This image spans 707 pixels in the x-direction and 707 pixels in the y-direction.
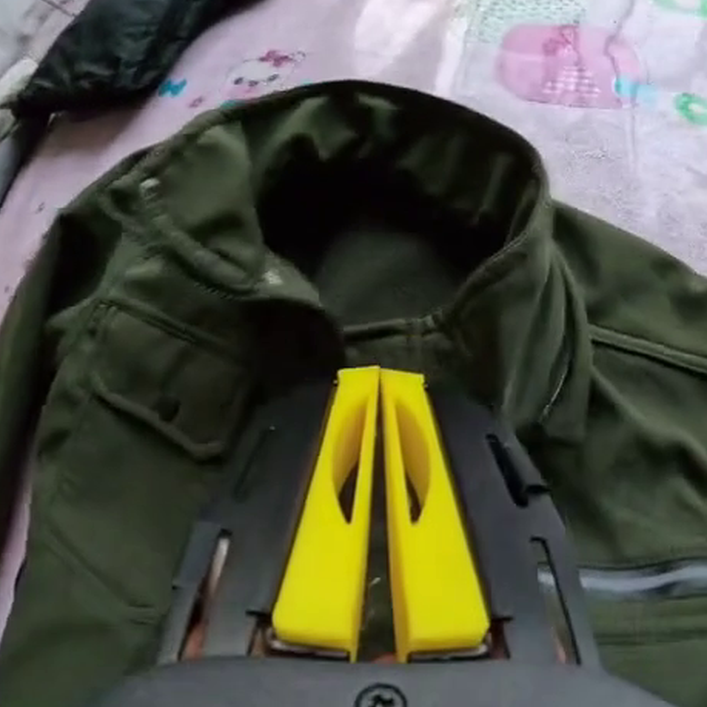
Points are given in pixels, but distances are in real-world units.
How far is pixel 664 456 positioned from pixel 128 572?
12.21 inches

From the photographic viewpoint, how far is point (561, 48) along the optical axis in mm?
281

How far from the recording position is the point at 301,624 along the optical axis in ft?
0.187

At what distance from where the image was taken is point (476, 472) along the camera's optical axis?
0.083m

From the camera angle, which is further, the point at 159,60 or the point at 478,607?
the point at 159,60

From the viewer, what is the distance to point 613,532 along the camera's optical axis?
164mm

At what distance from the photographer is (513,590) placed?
60 millimetres

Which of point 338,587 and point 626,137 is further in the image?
point 626,137

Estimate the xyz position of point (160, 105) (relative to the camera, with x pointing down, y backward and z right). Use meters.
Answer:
(-0.291, -0.430, -0.227)

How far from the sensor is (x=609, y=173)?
0.239 meters

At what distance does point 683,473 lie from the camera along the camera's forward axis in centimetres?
16.3

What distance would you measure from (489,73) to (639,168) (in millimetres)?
144

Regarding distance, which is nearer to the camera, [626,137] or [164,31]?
[626,137]

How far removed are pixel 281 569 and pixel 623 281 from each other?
0.221 metres

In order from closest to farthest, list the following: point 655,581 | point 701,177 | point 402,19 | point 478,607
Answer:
point 478,607 < point 655,581 < point 701,177 < point 402,19

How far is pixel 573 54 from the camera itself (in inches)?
10.86

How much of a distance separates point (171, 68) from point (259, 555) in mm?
595

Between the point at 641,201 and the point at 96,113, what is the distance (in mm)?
658

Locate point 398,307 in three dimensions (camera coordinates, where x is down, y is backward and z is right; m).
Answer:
(-0.025, -0.229, 0.024)

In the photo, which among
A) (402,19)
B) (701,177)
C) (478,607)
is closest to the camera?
(478,607)

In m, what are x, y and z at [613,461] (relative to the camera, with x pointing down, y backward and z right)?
(0.049, -0.173, 0.121)

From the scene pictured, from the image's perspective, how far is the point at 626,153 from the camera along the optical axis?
23.9 centimetres

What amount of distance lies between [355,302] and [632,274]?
0.155m
